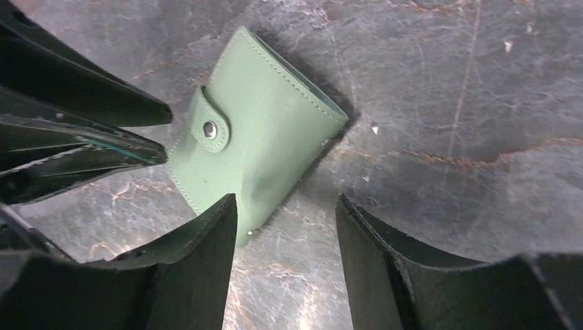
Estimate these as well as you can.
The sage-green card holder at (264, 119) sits 1.6 inches from the gripper's fingertips.
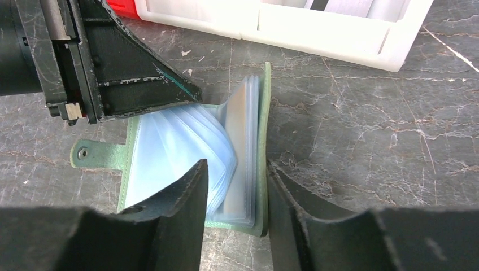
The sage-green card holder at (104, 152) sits 5.5 inches from the gripper's fingertips.
